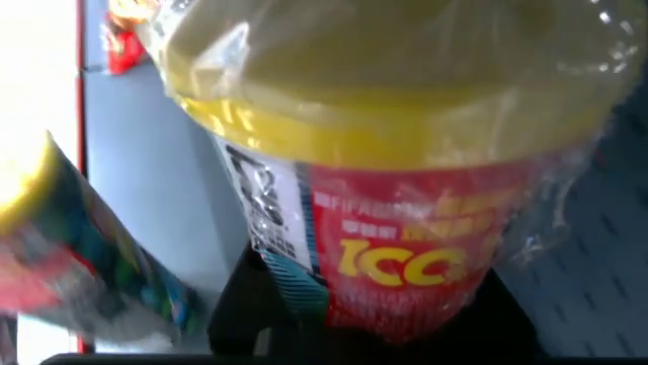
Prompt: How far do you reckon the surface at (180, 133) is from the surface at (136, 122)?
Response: 6.0 centimetres

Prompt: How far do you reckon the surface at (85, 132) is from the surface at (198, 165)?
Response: 15.0 centimetres

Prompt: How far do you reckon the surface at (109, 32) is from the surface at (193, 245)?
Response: 38.1 centimetres

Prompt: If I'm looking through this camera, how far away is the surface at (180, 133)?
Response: 39.3 centimetres

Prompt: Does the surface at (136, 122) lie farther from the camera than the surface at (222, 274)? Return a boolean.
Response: true

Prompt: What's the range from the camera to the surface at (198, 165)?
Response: 36.7 centimetres

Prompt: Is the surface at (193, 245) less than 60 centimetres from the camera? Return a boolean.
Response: true

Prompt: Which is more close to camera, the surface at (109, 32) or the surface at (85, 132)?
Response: the surface at (85, 132)

